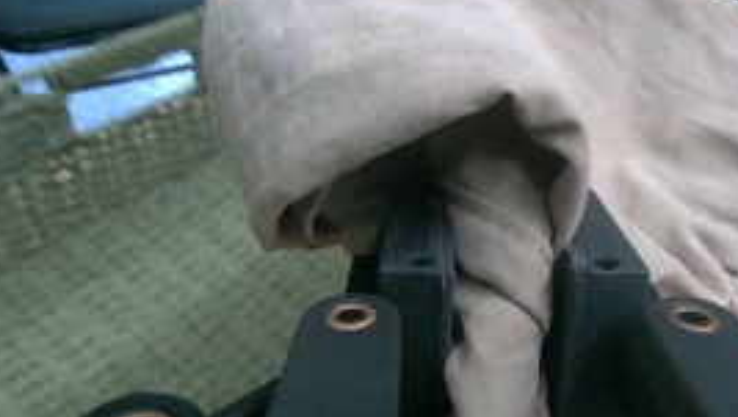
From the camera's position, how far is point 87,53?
0.335 meters

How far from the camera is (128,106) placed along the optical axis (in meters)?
0.377

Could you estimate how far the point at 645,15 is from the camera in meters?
0.148

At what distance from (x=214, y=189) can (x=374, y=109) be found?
0.361 m

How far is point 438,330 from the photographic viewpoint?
7.9 cm

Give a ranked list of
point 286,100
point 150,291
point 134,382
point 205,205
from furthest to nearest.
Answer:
point 205,205, point 150,291, point 134,382, point 286,100

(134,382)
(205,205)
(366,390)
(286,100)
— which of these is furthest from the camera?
(205,205)

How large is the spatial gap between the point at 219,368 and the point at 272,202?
265mm

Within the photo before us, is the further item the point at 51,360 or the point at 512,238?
the point at 51,360

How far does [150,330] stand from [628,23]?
295 mm

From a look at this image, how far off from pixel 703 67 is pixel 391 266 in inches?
4.63

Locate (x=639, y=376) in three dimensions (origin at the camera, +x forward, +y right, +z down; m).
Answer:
(0.069, 0.033, 0.020)

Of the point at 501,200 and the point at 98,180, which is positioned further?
the point at 98,180

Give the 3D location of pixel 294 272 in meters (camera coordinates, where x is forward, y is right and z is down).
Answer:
(0.376, -0.045, 0.039)

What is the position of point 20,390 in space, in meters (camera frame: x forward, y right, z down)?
(0.319, -0.173, 0.091)

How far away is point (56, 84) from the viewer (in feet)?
1.086

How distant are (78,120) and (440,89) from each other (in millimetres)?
340

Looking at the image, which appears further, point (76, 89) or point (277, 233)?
point (76, 89)

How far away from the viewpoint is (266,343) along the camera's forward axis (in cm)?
33.9

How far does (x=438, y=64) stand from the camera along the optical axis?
0.263 feet

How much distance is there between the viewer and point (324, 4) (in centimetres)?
9.2

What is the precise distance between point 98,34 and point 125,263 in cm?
73.2

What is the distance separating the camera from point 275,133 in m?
0.087
